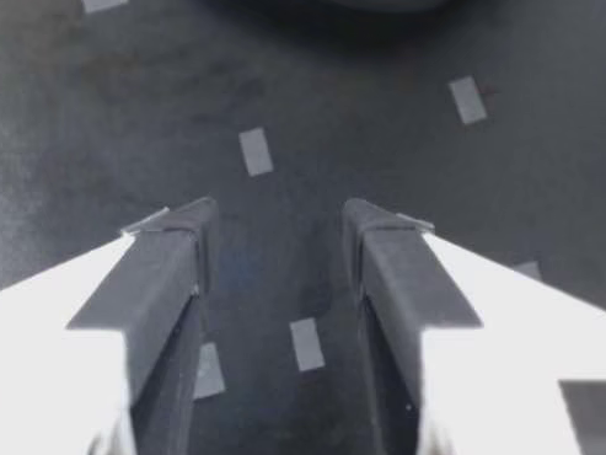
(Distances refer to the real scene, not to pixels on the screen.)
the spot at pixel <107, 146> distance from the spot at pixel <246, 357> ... 102mm
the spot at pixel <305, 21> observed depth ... 328mm
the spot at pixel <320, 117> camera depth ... 320mm
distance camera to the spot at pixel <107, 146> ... 317mm
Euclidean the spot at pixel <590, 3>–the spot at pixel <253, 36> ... 141mm
